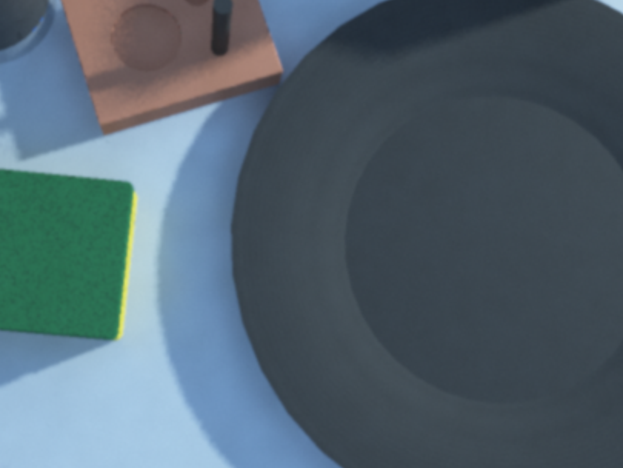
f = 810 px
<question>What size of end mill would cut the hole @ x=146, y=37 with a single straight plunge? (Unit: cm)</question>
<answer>3.1</answer>
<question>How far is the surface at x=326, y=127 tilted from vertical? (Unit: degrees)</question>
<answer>79</answer>
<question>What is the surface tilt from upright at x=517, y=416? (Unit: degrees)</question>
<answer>72</answer>
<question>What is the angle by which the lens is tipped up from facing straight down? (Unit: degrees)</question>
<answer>11</answer>
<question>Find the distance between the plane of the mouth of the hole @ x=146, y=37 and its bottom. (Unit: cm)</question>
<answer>0.3</answer>
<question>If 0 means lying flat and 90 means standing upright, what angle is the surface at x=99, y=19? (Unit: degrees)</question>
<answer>0</answer>
